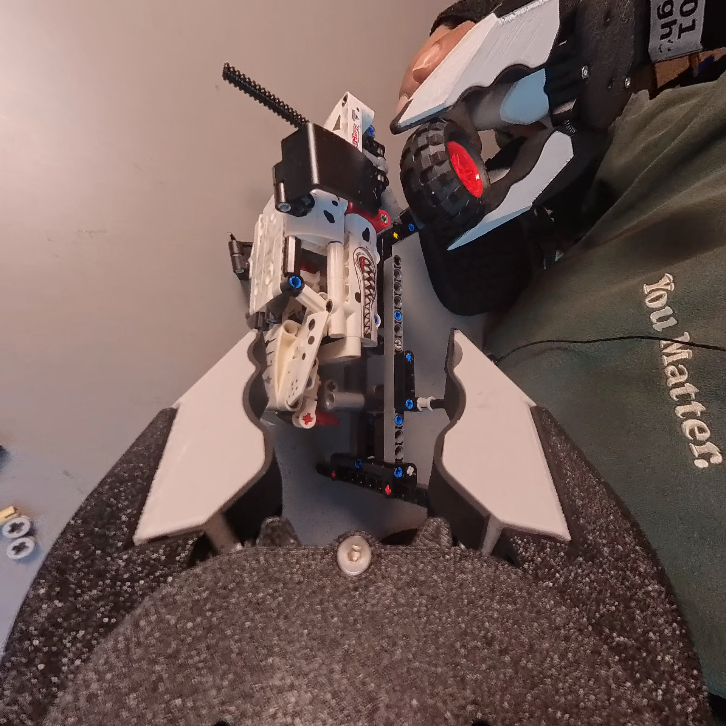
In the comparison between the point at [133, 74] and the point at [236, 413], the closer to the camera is the point at [236, 413].
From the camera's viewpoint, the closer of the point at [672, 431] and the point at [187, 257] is the point at [187, 257].
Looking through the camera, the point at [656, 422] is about 24.2 centimetres away.
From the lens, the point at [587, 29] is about 15.8 centimetres away.
